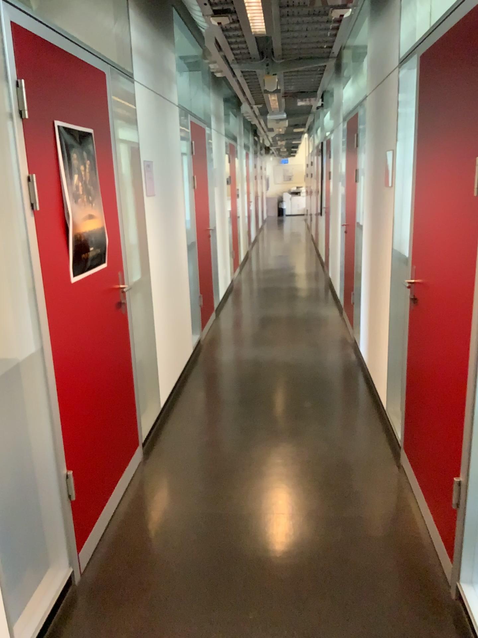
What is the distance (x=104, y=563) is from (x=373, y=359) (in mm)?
2428

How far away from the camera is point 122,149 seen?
3.11 meters

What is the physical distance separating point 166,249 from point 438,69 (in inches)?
95.0

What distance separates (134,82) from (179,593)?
2.74 m

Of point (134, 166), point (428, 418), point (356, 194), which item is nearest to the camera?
point (428, 418)

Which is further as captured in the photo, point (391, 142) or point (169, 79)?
point (169, 79)

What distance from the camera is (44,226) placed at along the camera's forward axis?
1947mm

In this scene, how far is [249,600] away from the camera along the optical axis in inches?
80.5

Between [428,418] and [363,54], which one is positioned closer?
[428,418]

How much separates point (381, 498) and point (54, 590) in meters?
1.55

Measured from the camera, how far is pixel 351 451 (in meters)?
3.11

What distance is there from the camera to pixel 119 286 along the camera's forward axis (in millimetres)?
2938

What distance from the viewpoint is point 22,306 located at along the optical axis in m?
1.84

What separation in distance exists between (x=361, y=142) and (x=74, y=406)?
318 cm

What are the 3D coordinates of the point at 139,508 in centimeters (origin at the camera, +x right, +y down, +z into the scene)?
(-49, 97, 262)

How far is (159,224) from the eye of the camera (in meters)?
3.81

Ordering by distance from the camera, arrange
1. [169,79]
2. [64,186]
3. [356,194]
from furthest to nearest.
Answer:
1. [356,194]
2. [169,79]
3. [64,186]

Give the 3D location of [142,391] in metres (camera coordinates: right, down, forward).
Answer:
(-0.57, 0.47, 3.16)

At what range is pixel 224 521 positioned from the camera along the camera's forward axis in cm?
252

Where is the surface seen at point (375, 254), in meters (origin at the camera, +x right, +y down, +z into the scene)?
(1.00, -0.42, 3.86)

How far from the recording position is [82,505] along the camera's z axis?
2.25 meters

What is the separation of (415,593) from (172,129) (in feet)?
11.2

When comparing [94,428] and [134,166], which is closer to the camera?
[94,428]
